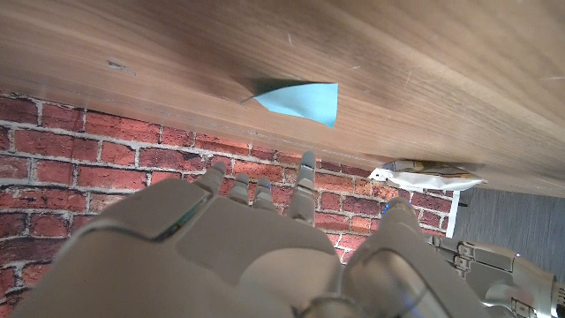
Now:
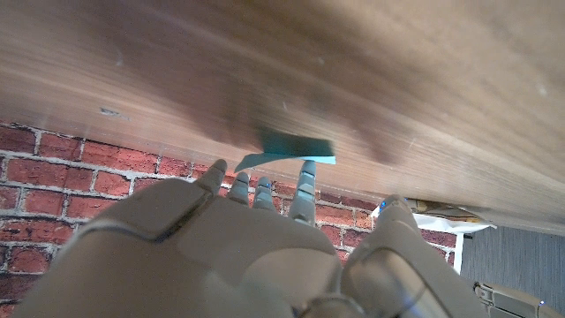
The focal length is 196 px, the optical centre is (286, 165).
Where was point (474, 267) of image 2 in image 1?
[467, 231]
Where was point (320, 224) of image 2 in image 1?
[320, 192]
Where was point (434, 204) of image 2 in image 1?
[431, 163]
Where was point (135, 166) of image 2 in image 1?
[138, 136]
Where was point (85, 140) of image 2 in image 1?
[86, 110]
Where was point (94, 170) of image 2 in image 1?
[99, 141]
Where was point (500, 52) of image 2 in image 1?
out of view
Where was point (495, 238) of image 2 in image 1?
[489, 207]
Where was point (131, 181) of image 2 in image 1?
[136, 151]
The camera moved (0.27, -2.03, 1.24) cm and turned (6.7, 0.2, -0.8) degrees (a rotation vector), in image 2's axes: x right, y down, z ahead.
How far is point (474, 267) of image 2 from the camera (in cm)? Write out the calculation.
Match in image 1: (467, 231)
Lens distortion: small, but non-square pixels can throw off triangulation
Depth by eye: about 152.8 cm
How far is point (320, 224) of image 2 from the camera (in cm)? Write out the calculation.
Match in image 1: (320, 192)
Lens distortion: small
With the camera's turn undone = (320, 192) rotated by (-6.7, -0.2, 0.8) degrees = (320, 216)
Parallax in y = 216 - 224 = -8 px, too small to triangulate
Depth by eye: about 72.0 cm
